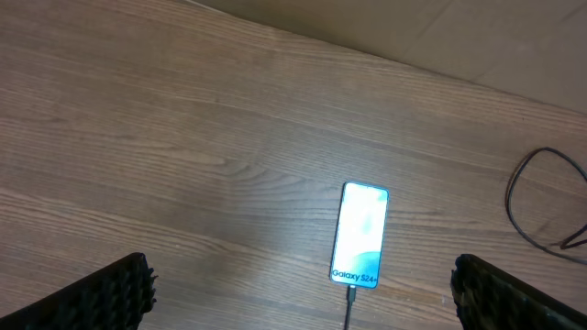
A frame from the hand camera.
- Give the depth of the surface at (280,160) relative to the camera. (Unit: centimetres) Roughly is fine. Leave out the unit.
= 49
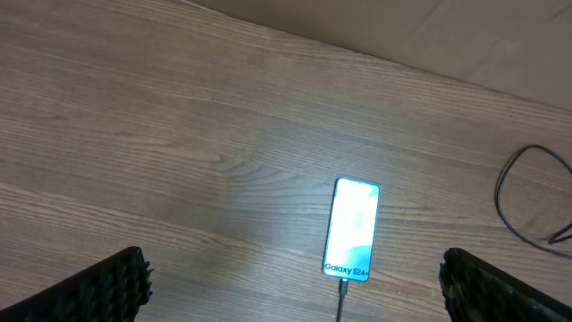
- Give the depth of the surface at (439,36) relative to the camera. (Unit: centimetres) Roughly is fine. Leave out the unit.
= 47
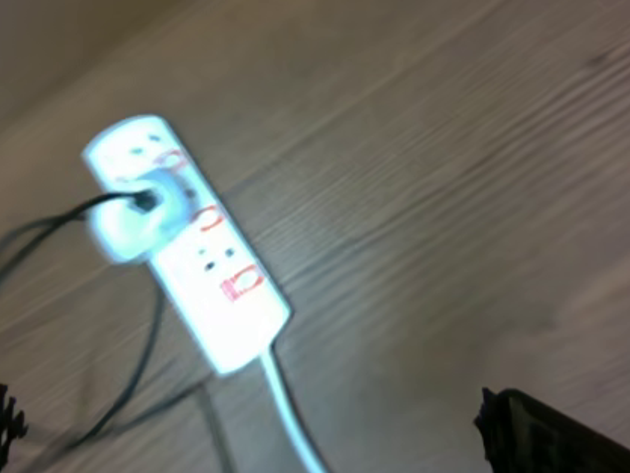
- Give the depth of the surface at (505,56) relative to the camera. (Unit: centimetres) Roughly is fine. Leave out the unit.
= 39
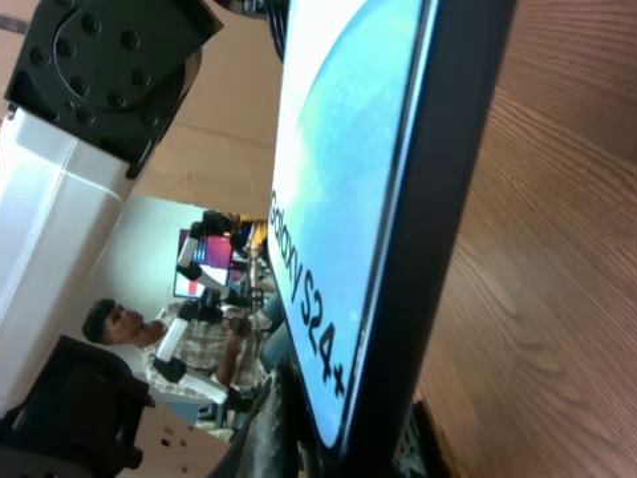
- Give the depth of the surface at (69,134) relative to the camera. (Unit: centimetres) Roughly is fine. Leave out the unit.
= 18
